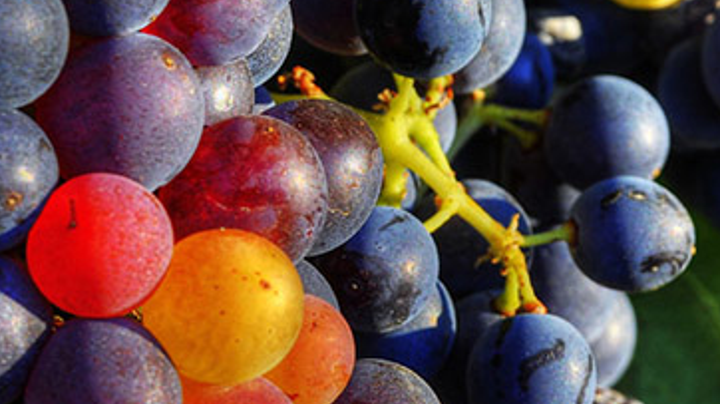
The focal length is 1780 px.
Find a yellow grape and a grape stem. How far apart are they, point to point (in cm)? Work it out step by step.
Yellow grape: pixel (225, 307), depth ≈ 14.2 cm
Grape stem: pixel (444, 184), depth ≈ 17.3 cm
Difference in the image plane ≈ 2.3 cm
Depth difference = 17.3 − 14.2 = 3.1 cm
Total distance = √(difference in the image plane² + depth difference²) = √(2.3² + 3.1²) = 3.9 cm
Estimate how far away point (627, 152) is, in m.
0.187
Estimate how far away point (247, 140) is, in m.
0.150
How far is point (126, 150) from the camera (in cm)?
14.3
